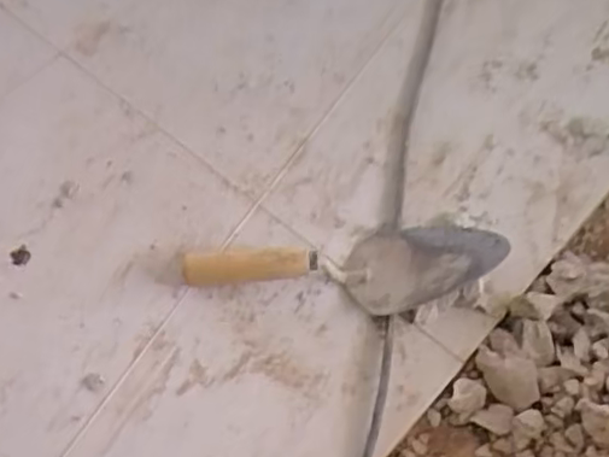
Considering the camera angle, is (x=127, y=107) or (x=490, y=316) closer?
(x=490, y=316)

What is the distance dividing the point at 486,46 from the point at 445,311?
1.089 feet

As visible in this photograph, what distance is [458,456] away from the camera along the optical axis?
646 mm

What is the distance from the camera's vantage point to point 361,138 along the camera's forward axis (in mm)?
810

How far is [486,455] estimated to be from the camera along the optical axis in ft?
2.114

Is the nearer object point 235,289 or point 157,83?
point 235,289

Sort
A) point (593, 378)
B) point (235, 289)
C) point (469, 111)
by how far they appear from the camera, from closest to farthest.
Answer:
point (593, 378), point (235, 289), point (469, 111)

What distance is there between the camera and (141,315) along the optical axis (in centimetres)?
70.3

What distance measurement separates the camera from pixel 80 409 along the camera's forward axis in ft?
2.150

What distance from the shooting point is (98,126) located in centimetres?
85.8

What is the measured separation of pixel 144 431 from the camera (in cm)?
65.0

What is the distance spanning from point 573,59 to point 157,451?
60.8cm

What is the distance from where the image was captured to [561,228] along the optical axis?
0.741m

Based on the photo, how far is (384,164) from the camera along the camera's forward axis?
78.3cm

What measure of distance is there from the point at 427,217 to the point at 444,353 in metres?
0.148

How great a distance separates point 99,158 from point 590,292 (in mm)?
535

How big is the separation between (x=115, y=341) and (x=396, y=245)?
0.283m

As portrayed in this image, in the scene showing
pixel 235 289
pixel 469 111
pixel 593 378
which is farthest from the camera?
pixel 469 111

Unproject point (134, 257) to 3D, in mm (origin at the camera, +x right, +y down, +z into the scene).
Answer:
(-173, 29, 742)

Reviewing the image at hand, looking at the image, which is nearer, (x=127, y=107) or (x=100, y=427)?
(x=100, y=427)

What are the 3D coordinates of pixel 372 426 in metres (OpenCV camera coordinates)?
(0.058, 0.171, 0.636)

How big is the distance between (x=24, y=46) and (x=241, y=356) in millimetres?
542

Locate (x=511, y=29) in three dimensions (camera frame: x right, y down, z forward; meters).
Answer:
(0.241, -0.231, 0.856)
